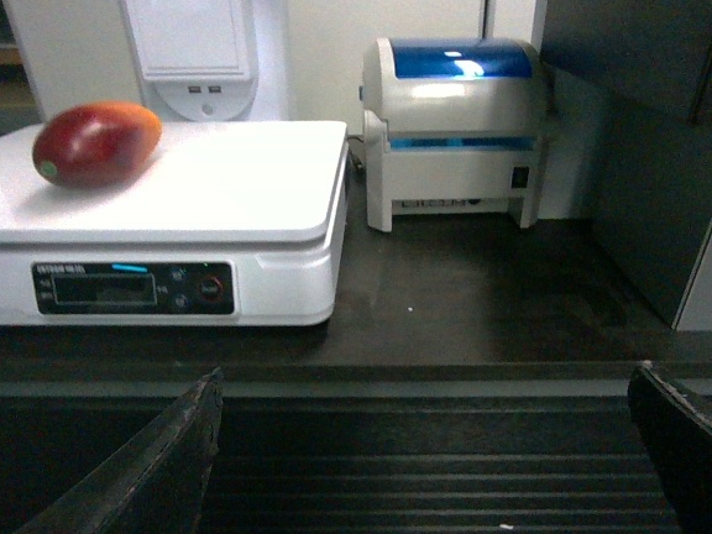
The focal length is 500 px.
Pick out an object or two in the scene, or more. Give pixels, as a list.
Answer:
- scale (242, 178)

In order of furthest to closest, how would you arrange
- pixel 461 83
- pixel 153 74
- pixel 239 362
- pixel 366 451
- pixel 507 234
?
1. pixel 153 74
2. pixel 507 234
3. pixel 461 83
4. pixel 366 451
5. pixel 239 362

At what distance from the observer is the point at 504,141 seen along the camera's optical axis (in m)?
0.469

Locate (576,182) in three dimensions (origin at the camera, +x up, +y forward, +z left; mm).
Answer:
(87, 499, -225)

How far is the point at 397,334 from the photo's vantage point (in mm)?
361

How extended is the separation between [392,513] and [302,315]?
7.46 inches

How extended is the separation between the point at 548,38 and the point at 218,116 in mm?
389

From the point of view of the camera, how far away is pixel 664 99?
251mm

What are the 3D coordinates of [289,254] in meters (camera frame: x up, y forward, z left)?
(0.008, 0.324, 0.043)

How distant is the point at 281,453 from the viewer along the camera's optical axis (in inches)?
14.50

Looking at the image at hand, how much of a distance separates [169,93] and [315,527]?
0.503m

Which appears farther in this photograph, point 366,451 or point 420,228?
point 420,228

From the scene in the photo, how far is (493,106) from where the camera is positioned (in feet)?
1.467

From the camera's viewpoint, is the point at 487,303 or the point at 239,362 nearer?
the point at 239,362

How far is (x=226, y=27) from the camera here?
54.5 centimetres

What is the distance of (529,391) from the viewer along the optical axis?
0.344 m

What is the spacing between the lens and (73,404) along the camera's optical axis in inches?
13.74

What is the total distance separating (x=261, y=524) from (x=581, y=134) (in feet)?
1.487
